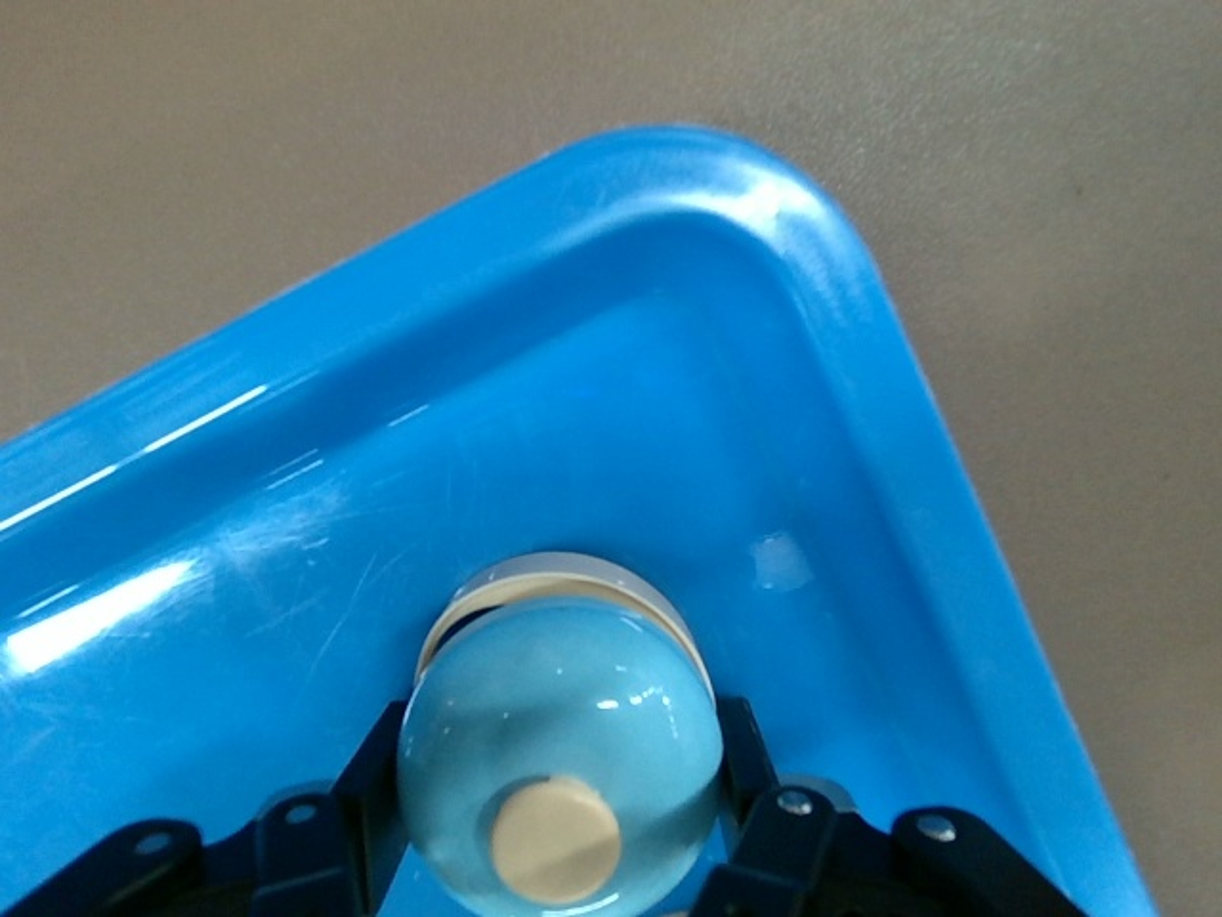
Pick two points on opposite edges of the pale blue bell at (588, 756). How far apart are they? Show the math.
Physical size ≈ 5.5 cm
Edges: (401, 756), (720, 756)
Size in the image = 720 - 401 = 319 px
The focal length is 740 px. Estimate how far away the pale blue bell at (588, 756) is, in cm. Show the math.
Distance = focal length * physical size / size in the image = 740 * 5.5 / 319 = 12.8 cm
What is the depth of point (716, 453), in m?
0.15
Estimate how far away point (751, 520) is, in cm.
14.8
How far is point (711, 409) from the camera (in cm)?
14.4
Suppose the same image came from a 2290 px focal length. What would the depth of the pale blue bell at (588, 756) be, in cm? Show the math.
Distance = focal length * physical size / size in the image = 2290 * 5.5 / 319 = 39.5 cm
